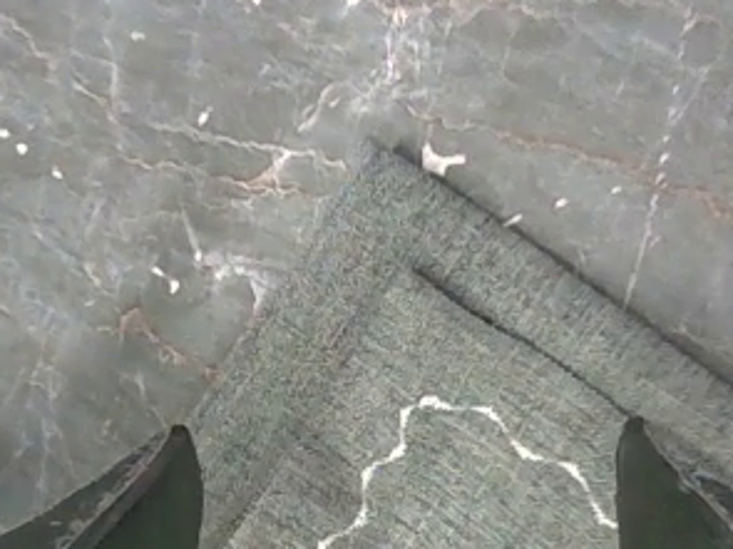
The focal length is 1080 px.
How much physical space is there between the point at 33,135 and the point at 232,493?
0.112 m

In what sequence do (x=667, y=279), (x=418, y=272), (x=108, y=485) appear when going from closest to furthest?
1. (x=108, y=485)
2. (x=667, y=279)
3. (x=418, y=272)

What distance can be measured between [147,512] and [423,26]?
167mm

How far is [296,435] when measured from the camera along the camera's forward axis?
0.262 m

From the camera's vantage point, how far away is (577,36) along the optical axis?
0.245m

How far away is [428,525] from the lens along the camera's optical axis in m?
0.250

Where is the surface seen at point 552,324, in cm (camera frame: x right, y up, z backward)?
(4.2, -1.1, -24.2)

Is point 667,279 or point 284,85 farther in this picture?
point 284,85

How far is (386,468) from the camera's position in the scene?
9.99 inches

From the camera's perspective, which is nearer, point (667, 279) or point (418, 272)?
point (667, 279)

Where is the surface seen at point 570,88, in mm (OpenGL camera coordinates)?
(47, 42, -244)

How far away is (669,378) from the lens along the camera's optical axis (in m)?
0.231

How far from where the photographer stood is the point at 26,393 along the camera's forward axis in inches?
11.46

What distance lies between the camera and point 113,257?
0.933ft

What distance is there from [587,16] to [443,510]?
118mm

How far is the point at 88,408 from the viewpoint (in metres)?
0.284

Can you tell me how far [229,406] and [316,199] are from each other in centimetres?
5.6

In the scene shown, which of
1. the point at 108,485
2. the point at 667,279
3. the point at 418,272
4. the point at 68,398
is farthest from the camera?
the point at 68,398

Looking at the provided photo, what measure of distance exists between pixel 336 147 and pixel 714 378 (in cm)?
10.4

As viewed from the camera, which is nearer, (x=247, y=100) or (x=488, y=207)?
(x=488, y=207)

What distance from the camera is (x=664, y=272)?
23.4 centimetres

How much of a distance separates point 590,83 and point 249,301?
0.097 m

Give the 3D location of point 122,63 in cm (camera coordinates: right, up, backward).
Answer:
(-6.3, 5.5, -28.8)
